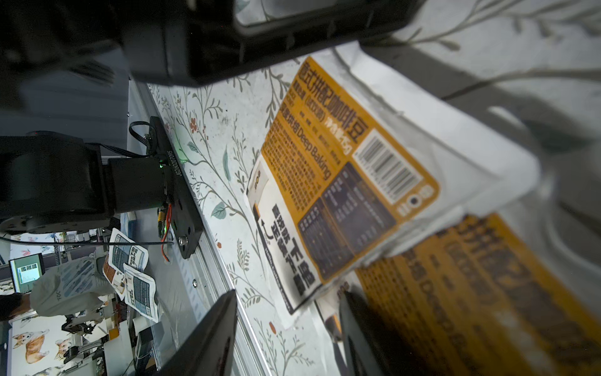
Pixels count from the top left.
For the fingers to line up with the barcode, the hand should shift 3.4 cm right.
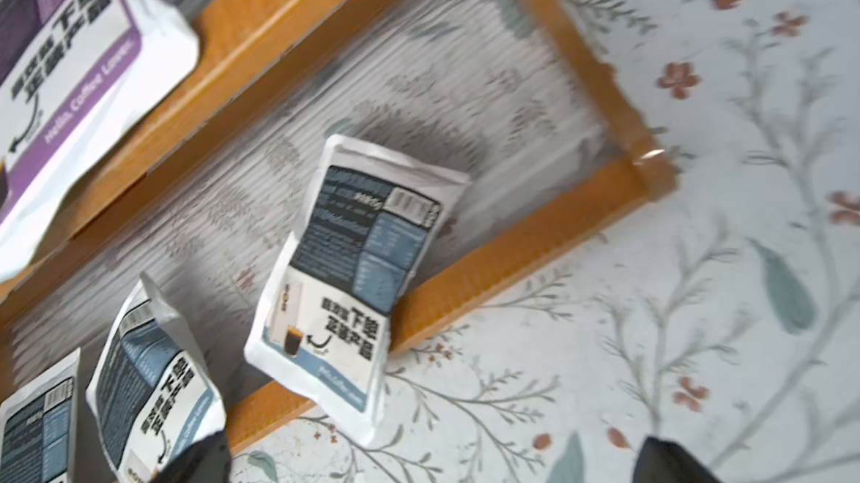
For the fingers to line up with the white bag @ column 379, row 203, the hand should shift 3.1 cm left.
